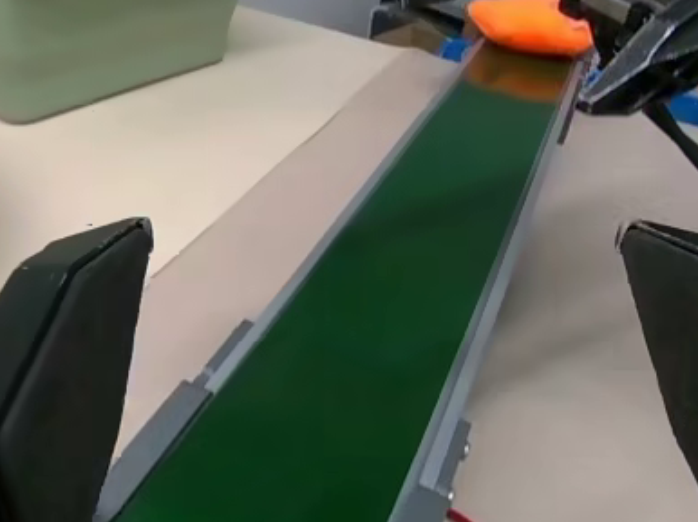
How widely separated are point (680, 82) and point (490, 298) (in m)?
0.165

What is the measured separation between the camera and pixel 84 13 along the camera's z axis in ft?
1.632

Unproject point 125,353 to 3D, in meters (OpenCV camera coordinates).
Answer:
(-0.028, 0.011, 0.089)

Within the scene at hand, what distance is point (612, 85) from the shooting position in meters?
0.165

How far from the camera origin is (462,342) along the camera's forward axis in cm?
30.8

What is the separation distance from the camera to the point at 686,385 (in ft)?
0.297

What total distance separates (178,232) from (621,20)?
31.4 centimetres

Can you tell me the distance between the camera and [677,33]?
6.96 inches

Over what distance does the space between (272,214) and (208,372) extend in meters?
0.221

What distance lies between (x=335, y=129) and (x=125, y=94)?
7.39 inches

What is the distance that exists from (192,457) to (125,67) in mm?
416

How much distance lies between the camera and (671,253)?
0.086 m

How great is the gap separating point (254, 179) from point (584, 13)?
327mm

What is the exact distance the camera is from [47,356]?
0.066 meters

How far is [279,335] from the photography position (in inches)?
11.55

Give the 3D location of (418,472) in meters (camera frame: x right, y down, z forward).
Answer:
(0.024, 0.074, 0.258)

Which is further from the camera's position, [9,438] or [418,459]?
[418,459]

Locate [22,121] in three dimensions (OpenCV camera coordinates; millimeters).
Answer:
(-259, -111, 550)

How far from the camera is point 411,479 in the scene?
0.256 meters
